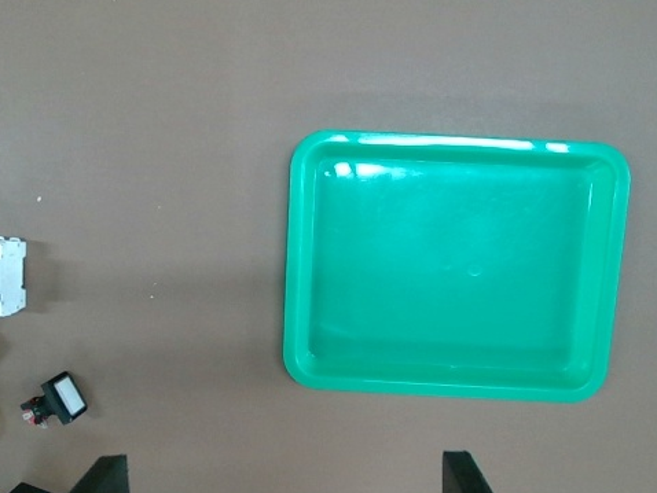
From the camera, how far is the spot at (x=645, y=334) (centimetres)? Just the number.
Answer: 56.0
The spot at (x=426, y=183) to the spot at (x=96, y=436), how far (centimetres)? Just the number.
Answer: 45.9
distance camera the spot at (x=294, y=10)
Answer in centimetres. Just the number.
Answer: 53.9
